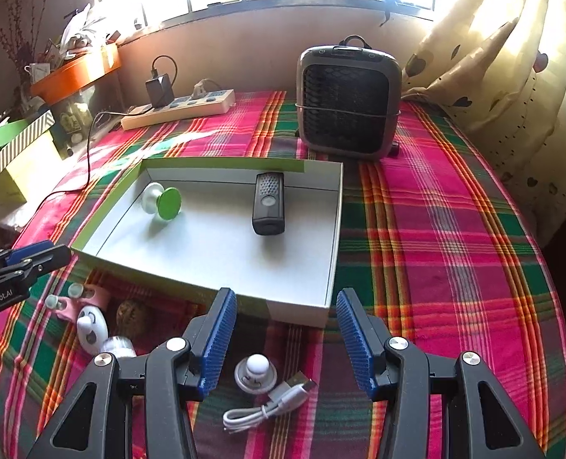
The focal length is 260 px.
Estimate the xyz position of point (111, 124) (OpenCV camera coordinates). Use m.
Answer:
(-0.447, -0.275, 0.520)

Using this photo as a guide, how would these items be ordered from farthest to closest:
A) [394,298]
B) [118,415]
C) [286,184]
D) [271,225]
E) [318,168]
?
[286,184] → [318,168] → [271,225] → [394,298] → [118,415]

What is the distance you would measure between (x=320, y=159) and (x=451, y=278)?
198 millimetres

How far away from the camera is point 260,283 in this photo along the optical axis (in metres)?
0.20

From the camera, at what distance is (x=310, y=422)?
0.12 metres

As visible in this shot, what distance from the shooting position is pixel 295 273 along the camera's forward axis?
0.20 meters

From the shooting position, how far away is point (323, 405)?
0.435 ft

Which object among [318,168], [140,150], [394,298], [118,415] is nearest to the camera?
[118,415]

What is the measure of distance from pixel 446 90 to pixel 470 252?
0.36 meters

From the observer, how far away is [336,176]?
0.24m

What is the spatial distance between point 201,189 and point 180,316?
0.15 m

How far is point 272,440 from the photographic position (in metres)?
0.12

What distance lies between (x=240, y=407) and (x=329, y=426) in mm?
58

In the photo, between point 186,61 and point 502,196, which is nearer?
point 502,196

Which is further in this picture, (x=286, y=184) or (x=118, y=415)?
(x=286, y=184)

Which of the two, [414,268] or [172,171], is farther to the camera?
[172,171]

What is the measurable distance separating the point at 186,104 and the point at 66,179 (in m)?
0.28

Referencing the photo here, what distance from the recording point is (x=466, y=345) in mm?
142

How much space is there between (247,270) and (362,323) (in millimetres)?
131

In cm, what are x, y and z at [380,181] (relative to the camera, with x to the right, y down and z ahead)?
(10.8, -5.4, 26.8)

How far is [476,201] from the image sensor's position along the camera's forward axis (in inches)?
9.43

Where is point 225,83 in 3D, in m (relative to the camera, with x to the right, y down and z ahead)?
(-0.140, -0.355, 0.539)

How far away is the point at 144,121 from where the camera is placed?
44.8 cm
